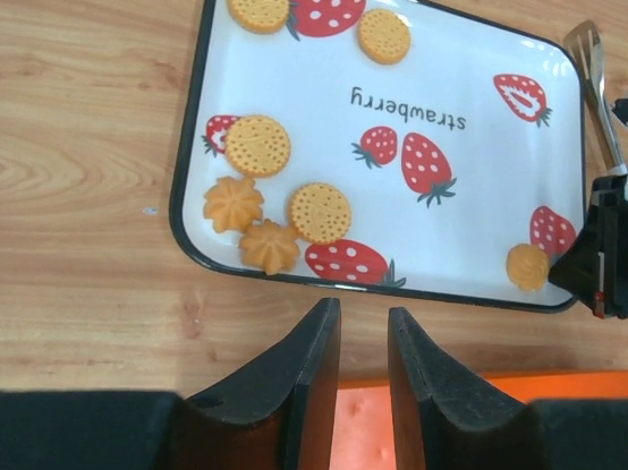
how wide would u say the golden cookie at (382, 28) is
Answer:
5.0 cm
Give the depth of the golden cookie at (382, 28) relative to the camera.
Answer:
42.3 cm
